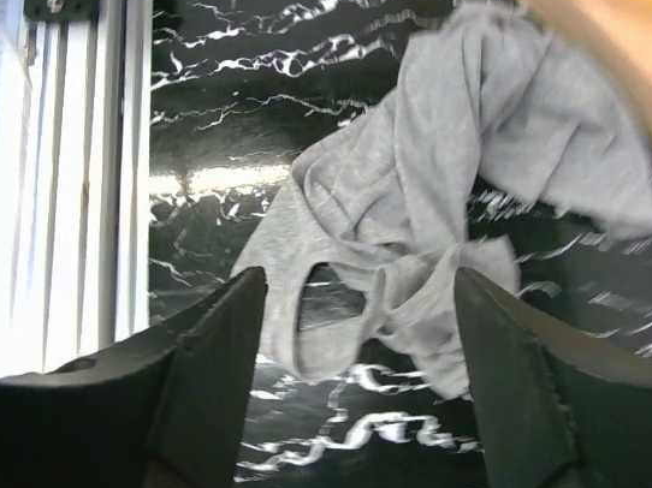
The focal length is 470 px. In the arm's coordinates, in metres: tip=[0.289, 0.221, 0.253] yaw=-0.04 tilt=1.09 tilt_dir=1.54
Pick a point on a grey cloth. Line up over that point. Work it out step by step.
Grey cloth: at (497, 101)
Going straight down, the gripper lands at: (369, 303)
Error right in the image: about 0.097 m
Error up in the image: about 0.146 m
Image right, in the arm's axes = (cos(yaw), sin(yaw)) = (cos(-0.04), sin(-0.04)) = (0.999, -0.040)
Image up, in the arm's axes = (-sin(yaw), cos(yaw)) = (0.040, 0.999)
Move = error right * image right + error up * image up = 0.097 * (0.999, -0.040) + 0.146 * (0.040, 0.999) = (0.103, 0.142) m
New position = tip + move = (0.289, 0.221) + (0.103, 0.142) = (0.392, 0.363) m
Distance to move = sqrt(0.103^2 + 0.142^2) = 0.175 m
Lined up already (within 0.02 m)? 0.175 >= 0.02, so no
